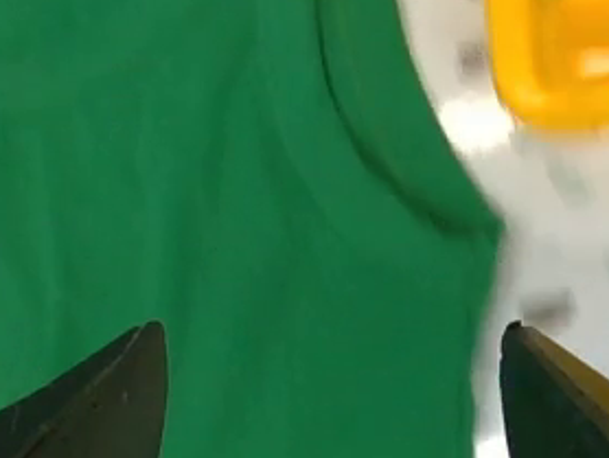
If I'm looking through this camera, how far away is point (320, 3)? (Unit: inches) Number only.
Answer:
11.9
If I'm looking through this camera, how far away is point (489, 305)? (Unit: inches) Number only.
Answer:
11.7
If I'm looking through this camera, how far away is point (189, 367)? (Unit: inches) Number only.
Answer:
12.9
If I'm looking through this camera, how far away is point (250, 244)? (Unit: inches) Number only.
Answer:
12.5
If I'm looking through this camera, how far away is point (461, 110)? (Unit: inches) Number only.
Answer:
11.6
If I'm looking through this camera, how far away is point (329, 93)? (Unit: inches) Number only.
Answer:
11.9
